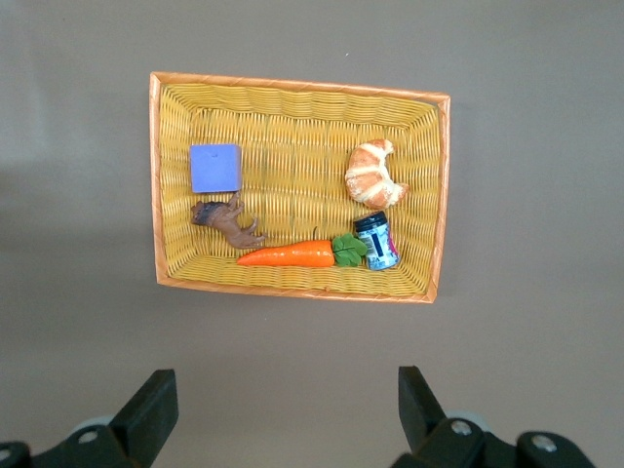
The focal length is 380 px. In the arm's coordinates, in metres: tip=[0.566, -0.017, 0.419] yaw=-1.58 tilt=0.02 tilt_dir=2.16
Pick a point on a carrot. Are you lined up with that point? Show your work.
Carrot: pixel (308, 253)
Going straight down, the gripper lands at: (309, 242)
Error right in the picture ≈ -0.001 m
Error up in the picture ≈ -0.014 m
Picture right, in the arm's axes = (cos(yaw), sin(yaw)) = (cos(-1.58), sin(-1.58)) = (-0.009, -1.000)
Picture up, in the arm's axes = (-sin(yaw), cos(yaw)) = (1.000, -0.009)
Move = error right * picture right + error up * picture up = -0.001 * (-0.009, -1.000) + (-0.014) * (1.000, -0.009) = (-0.014, 0.001) m
Goal = tip + move = (0.566, -0.017) + (-0.014, 0.001) = (0.552, -0.016) m
Length of the move = sqrt((-0.014)^2 + 0.001^2) = 0.014 m
Lined up (within 0.02 m)? 0.014 < 0.02, so yes
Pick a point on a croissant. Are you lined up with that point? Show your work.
Croissant: pixel (371, 187)
Going straight down, the gripper lands at: (309, 242)
Error right in the picture ≈ 0.088 m
Error up in the picture ≈ 0.078 m
Picture right, in the arm's axes = (cos(yaw), sin(yaw)) = (cos(-1.58), sin(-1.58)) = (-0.009, -1.000)
Picture up, in the arm's axes = (-sin(yaw), cos(yaw)) = (1.000, -0.009)
Move = error right * picture right + error up * picture up = 0.088 * (-0.009, -1.000) + 0.078 * (1.000, -0.009) = (0.077, -0.089) m
Goal = tip + move = (0.566, -0.017) + (0.077, -0.089) = (0.643, -0.106) m
Length of the move = sqrt(0.077^2 + (-0.089)^2) = 0.118 m
Lined up (within 0.02 m)? 0.118 >= 0.02, so no
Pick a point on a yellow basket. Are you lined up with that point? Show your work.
Yellow basket: pixel (297, 131)
Going straight down, the gripper lands at: (309, 242)
Error right in the picture ≈ -0.013 m
Error up in the picture ≈ 0.161 m
Picture right, in the arm's axes = (cos(yaw), sin(yaw)) = (cos(-1.58), sin(-1.58)) = (-0.009, -1.000)
Picture up, in the arm's axes = (-sin(yaw), cos(yaw)) = (1.000, -0.009)
Move = error right * picture right + error up * picture up = -0.013 * (-0.009, -1.000) + 0.161 * (1.000, -0.009) = (0.161, 0.012) m
Goal = tip + move = (0.566, -0.017) + (0.161, 0.012) = (0.727, -0.005) m
Length of the move = sqrt(0.161^2 + 0.012^2) = 0.161 m
Lined up (within 0.02 m)? 0.161 >= 0.02, so no
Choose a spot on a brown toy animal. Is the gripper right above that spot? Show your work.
Brown toy animal: pixel (217, 214)
Going straight down, the gripper lands at: (309, 242)
Error right in the picture ≈ -0.128 m
Error up in the picture ≈ 0.043 m
Picture right, in the arm's axes = (cos(yaw), sin(yaw)) = (cos(-1.58), sin(-1.58)) = (-0.009, -1.000)
Picture up, in the arm's axes = (-sin(yaw), cos(yaw)) = (1.000, -0.009)
Move = error right * picture right + error up * picture up = -0.128 * (-0.009, -1.000) + 0.043 * (1.000, -0.009) = (0.044, 0.128) m
Goal = tip + move = (0.566, -0.017) + (0.044, 0.128) = (0.610, 0.111) m
Length of the move = sqrt(0.044^2 + 0.128^2) = 0.135 m
Lined up (within 0.02 m)? 0.135 >= 0.02, so no
